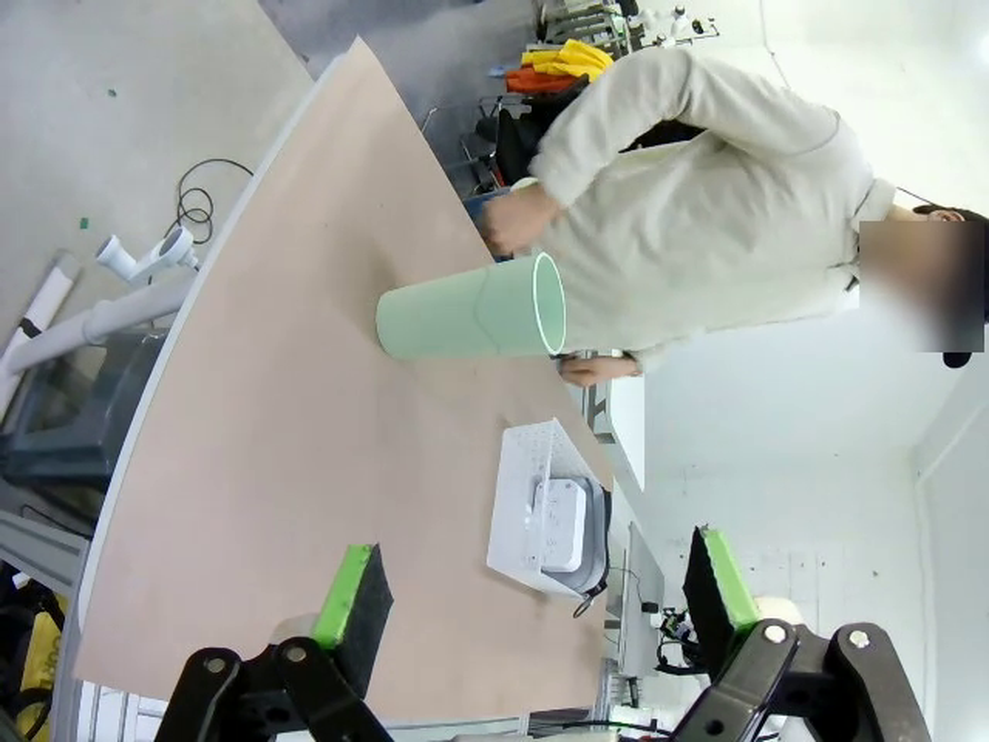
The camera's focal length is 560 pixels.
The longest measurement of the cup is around 17.3 centimetres.
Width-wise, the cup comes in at 7.4 centimetres.
